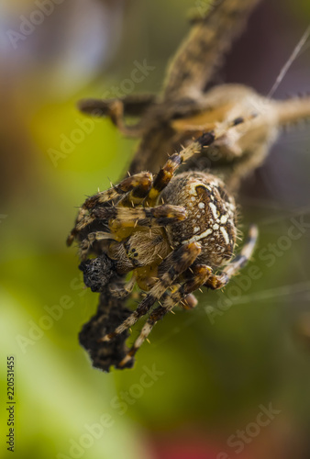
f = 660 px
The length of the spider located at (165,235) is about 0.026 m.
Side to side, the width of the spider located at (165,235) is about 0.016 m.
Looking through the camera, the spider located at (165,235) is about 0.067 m away.
